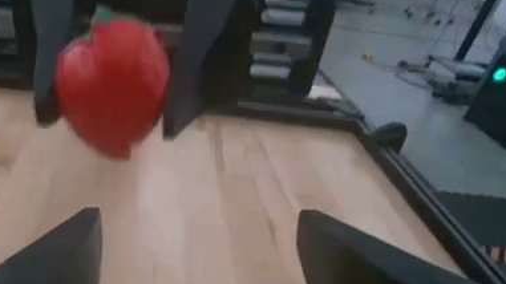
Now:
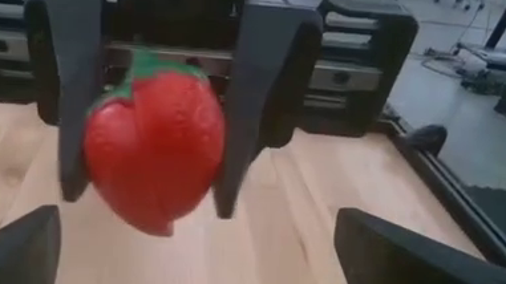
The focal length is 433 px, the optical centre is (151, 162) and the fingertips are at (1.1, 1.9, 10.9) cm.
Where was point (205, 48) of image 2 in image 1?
[163, 22]
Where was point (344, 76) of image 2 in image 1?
[281, 46]
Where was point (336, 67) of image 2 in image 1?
[274, 37]
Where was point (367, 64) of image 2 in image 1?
[299, 35]
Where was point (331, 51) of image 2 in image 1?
[272, 27]
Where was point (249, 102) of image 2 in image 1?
[191, 59]
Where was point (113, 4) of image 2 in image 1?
out of view
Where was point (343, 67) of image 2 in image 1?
[279, 37]
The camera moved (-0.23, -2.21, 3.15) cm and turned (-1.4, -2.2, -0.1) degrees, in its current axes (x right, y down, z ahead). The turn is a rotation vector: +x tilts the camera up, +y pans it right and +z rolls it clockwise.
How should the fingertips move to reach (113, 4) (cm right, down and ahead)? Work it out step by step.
Same point in image 1: out of view, so can't triangulate
Estimated depth: about 18.3 cm
Right of the camera = (x - centre x) * depth / focal length = (113 - 151) * 18.3 / 433 = -1.6 cm
Down from the camera = (y - centre y) * depth / focal length = (4 - 162) * 18.3 / 433 = -6.7 cm
From the fingertips = (right, down, depth) - fingertips = (-1.6, -6.7, 18.3) - (1.1, 1.9, 10.9) = (-2.7, -8.6, 7.4) cm
If I closed now, would that point be between the fingertips? no
